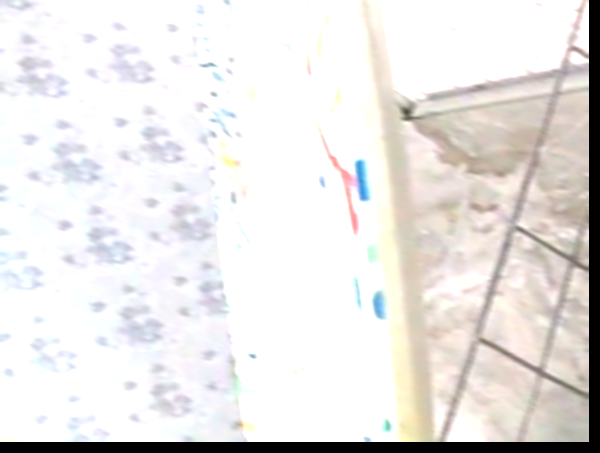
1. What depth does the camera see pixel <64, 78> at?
0.788 m
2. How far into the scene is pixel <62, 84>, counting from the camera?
0.787 m
